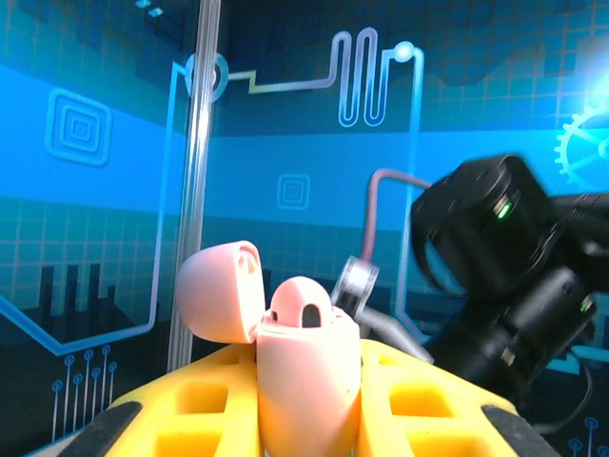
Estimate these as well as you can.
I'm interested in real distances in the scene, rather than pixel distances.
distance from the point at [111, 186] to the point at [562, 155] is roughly 80.2cm
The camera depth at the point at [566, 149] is 60.0cm.
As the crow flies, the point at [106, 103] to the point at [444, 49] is 63.6cm.
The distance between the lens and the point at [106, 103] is 68.3cm.
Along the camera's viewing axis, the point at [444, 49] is 67.8cm out.
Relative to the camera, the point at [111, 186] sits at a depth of 70.8cm.
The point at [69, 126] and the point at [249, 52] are 42.0cm apart.
